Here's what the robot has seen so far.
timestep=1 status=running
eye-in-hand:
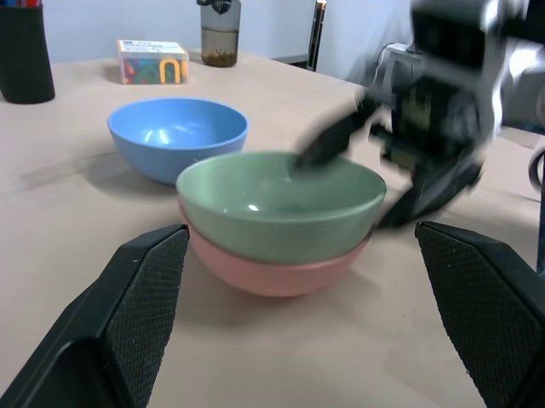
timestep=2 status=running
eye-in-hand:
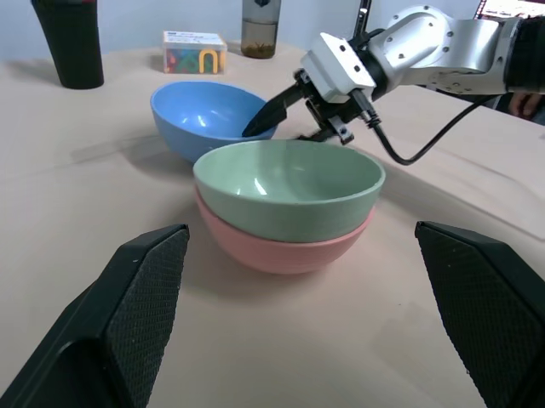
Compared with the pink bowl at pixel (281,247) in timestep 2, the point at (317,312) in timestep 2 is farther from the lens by 32 mm.
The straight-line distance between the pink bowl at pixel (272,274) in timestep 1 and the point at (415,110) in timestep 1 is 132 mm.
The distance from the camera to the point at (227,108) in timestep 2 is 404 mm.
